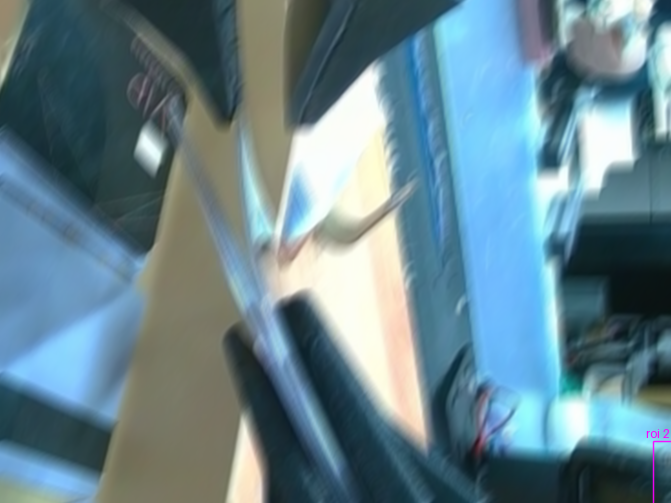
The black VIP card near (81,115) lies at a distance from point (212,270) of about 54 millimeters.
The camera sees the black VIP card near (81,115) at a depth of 177 millimeters.
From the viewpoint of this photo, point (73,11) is 176 millimeters away.
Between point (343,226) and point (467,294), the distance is 250 millimeters.
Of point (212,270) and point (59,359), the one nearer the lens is point (59,359).
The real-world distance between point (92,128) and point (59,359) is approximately 55 millimeters.
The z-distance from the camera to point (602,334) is 5419 millimeters.
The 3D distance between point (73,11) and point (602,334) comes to 5569 millimeters.
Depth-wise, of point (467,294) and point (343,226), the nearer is point (343,226).
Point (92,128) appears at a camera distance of 181 millimeters.
